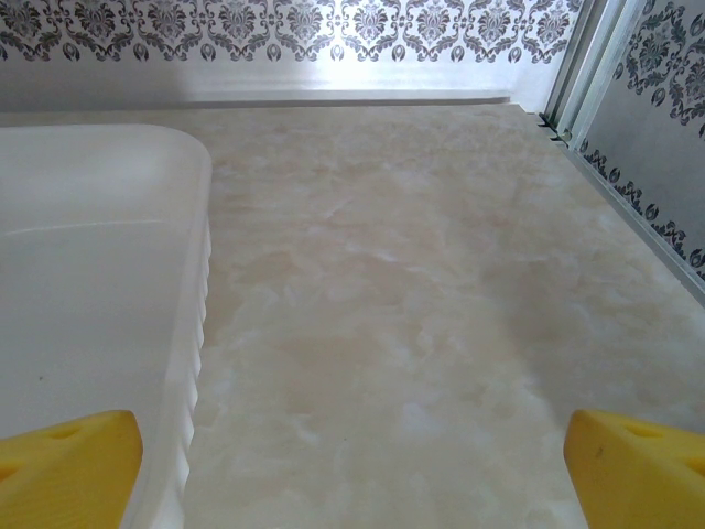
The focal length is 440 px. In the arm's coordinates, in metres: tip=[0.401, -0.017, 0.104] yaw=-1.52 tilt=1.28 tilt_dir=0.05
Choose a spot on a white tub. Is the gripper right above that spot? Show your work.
White tub: at (106, 241)
Where the gripper would land: below the image
Offset right in the image ≈ -0.149 m
Offset up in the image ≈ 0.160 m
Image right, in the arm's axes = (cos(yaw), sin(yaw)) = (cos(-1.52), sin(-1.52)) = (0.051, -0.999)
Image up, in the arm's axes = (-sin(yaw), cos(yaw)) = (0.999, 0.051)
Move = offset right × image right + offset up × image up = -0.149 × (0.051, -0.999) + 0.160 × (0.999, 0.051) = (0.152, 0.157) m
New position = tip + move = (0.401, -0.017) + (0.152, 0.157) = (0.553, 0.140) m
Distance to move = √(0.152² + 0.157²) = 0.219 m
Lined up (within 0.02 m)? 0.219 ≥ 0.02, so no
